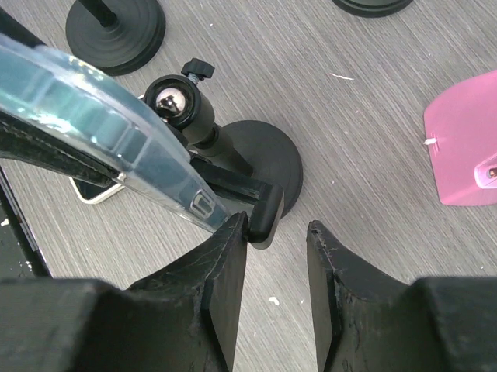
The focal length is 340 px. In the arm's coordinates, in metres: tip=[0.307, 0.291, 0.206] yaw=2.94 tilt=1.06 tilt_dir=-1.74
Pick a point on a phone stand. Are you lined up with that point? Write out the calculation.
Phone stand: pixel (268, 164)
Where the gripper would land if it went straight down: (276, 224)
Offset right in the image: about -0.024 m
Offset up in the image: about 0.073 m
Image right, in the arm's axes = (cos(yaw), sin(yaw)) = (cos(2.94), sin(2.94)) = (-0.980, 0.200)
Image up, in the arm's axes = (-sin(yaw), cos(yaw)) = (-0.200, -0.980)
Move = offset right * image right + offset up * image up = -0.024 * (-0.980, 0.200) + 0.073 * (-0.200, -0.980) = (0.009, -0.076) m
Target = tip + move = (0.307, 0.291) + (0.009, -0.076) = (0.316, 0.215) m
Distance to move = sqrt(0.009^2 + (-0.076)^2) = 0.077 m
Lined up (within 0.02 m)? 0.077 >= 0.02, so no
